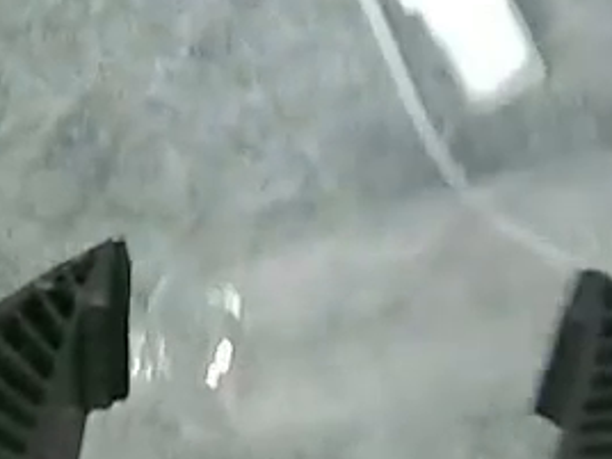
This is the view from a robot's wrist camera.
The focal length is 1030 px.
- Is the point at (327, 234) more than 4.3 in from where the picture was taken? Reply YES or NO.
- YES
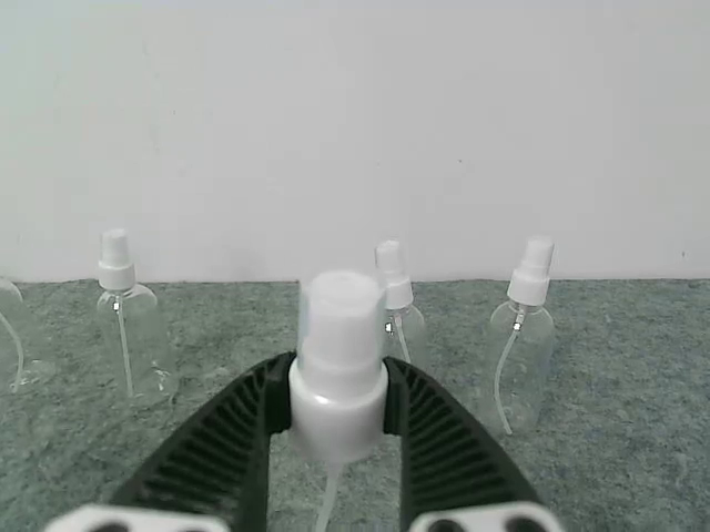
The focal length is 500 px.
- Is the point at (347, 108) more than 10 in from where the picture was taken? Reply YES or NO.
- YES
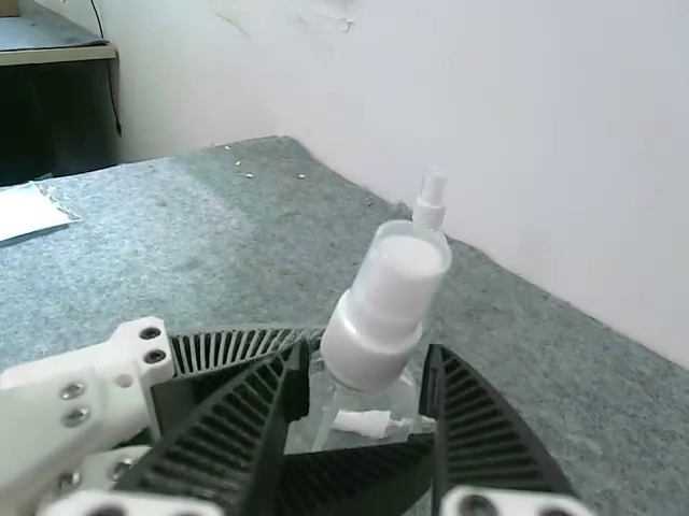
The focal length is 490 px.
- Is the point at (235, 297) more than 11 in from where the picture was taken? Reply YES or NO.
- YES
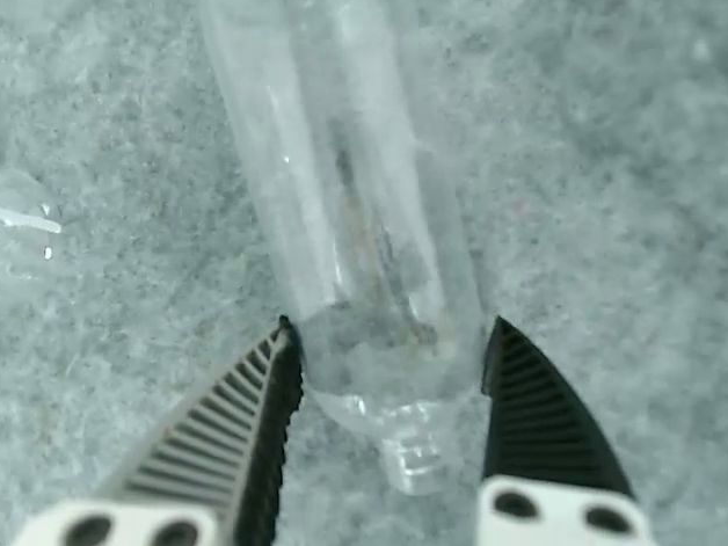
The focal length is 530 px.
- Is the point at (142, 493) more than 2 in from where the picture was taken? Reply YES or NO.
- YES
